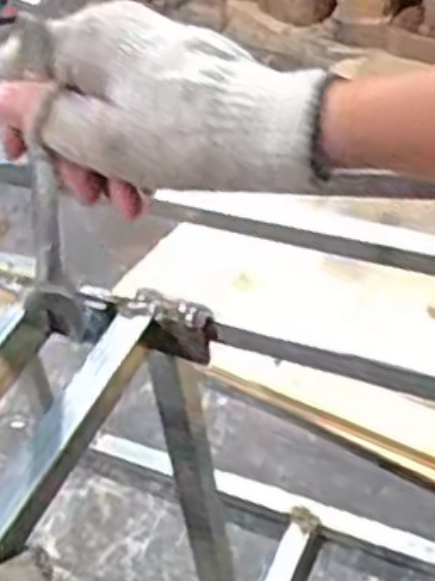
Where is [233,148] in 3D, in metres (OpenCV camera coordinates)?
(0.007, -0.058, 0.398)

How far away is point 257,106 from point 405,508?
1.979ft

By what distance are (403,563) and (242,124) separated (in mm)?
579

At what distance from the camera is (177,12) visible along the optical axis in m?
1.63

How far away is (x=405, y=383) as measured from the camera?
0.49m

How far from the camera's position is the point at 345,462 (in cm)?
94.8

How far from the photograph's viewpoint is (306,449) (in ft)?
3.17

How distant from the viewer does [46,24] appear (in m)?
0.41

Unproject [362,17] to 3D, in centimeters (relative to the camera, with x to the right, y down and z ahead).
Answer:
(22.4, -41.8, 147.1)

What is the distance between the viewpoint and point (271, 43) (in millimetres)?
1535

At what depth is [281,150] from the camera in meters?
0.40

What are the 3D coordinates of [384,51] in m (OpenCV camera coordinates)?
(0.250, -0.355, 1.432)

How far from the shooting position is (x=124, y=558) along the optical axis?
0.91 metres

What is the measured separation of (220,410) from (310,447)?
97 mm

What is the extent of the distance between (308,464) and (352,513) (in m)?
0.07

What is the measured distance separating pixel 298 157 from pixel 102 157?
0.267ft

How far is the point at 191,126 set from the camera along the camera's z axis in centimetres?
39.6
